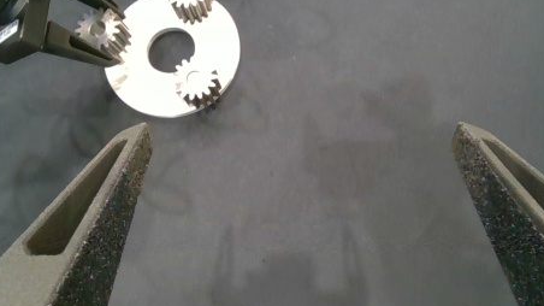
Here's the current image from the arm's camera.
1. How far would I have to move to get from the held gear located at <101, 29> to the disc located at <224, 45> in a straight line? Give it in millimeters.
113 mm
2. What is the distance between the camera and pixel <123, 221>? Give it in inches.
4.0 in
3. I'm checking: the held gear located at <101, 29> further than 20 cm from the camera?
Yes
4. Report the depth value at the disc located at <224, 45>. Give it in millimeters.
386 mm
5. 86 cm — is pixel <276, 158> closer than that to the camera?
Yes
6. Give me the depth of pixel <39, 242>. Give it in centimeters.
8.0 cm
